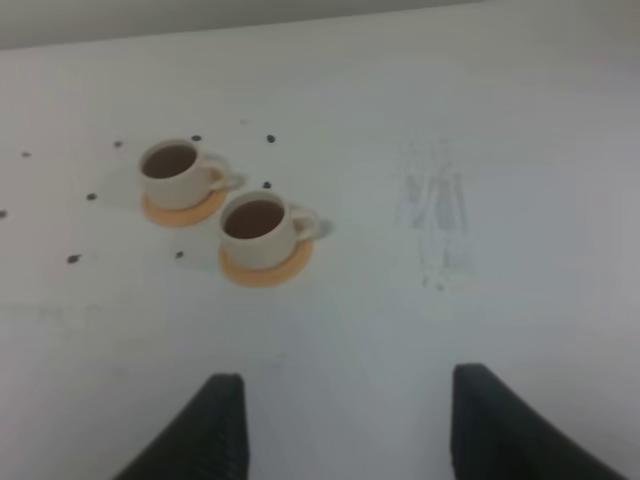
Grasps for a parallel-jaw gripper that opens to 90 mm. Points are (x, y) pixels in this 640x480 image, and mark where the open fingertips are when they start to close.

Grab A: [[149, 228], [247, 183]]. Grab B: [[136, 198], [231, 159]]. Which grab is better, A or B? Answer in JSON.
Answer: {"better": "B", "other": "slips"}

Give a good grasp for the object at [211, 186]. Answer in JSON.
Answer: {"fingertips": [[141, 214], [218, 157]]}

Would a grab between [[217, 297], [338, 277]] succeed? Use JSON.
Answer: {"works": false, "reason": "misses"}

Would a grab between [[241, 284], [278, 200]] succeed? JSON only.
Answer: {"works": true}

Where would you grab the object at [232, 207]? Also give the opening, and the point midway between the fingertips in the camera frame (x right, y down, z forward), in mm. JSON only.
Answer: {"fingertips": [[223, 277], [292, 206]], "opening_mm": 83, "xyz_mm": [-45, -3, 461]}

